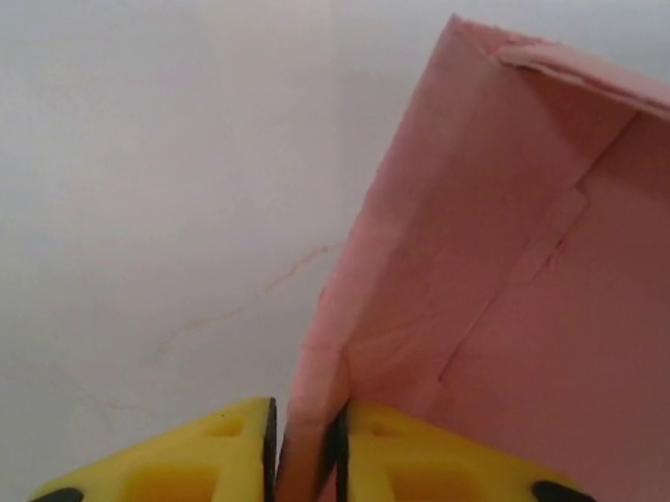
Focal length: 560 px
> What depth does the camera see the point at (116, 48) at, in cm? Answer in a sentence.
The estimated depth of the point at (116, 48) from the camera is 24.2 cm.
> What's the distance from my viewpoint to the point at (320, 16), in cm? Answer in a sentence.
Looking through the camera, the point at (320, 16) is about 24.6 cm away.
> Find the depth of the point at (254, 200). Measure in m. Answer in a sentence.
Seen from the camera, the point at (254, 200) lies at a depth of 0.201 m.
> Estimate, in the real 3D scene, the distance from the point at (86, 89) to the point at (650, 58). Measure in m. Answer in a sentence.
Between the point at (86, 89) and the point at (650, 58), the distance is 0.235 m.
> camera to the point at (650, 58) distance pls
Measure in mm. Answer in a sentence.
Measured from the camera, the point at (650, 58) is 226 mm away.
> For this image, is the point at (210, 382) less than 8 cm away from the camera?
No
